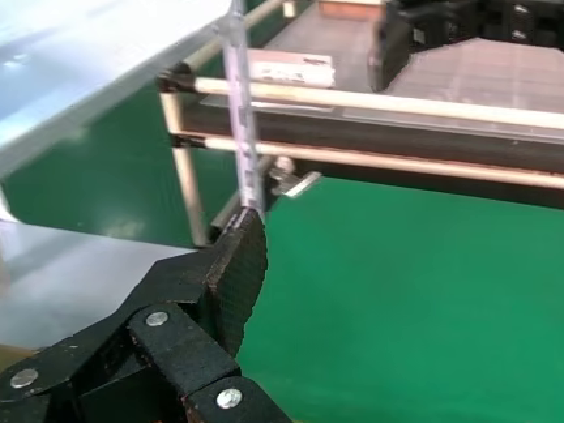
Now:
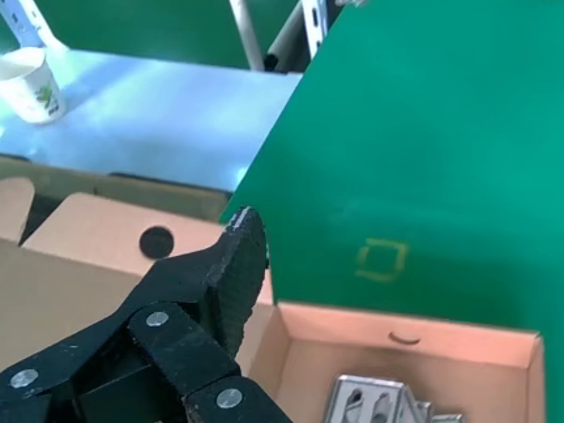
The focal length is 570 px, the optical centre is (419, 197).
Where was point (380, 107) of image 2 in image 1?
[299, 293]
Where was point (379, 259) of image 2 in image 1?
out of view
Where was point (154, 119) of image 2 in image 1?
[92, 293]
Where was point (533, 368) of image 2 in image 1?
out of view
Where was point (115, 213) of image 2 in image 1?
hidden
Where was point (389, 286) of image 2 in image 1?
out of view
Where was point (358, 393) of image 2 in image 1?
out of view
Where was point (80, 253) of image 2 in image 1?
out of view
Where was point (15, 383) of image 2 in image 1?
on the gripper
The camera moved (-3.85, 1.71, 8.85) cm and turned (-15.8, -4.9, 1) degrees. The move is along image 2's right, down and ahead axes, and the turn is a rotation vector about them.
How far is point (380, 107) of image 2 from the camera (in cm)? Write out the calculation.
Same point in image 1: (299, 293)
Lens distortion: small
Corrected for the turn = (299, 293) rotated by (15.8, 4.9, -1) degrees = (350, 136)
Shift in x = 350 − 380 = -30 px
Pixels from centre = 350 − 419 = -69 px
Depth = (focal length × move right − pixels from centre × move ahead) / shift = (570 × (-3.85) − (-69) × 8.85) / (-30) = (-2194.5 − (-610.65)) / (-30) = -1583.85 / (-30) = 52.8 cm
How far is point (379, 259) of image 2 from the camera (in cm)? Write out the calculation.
Same point in image 1: out of view, so can't triangulate
Estimated depth ≈ 43.0 cm
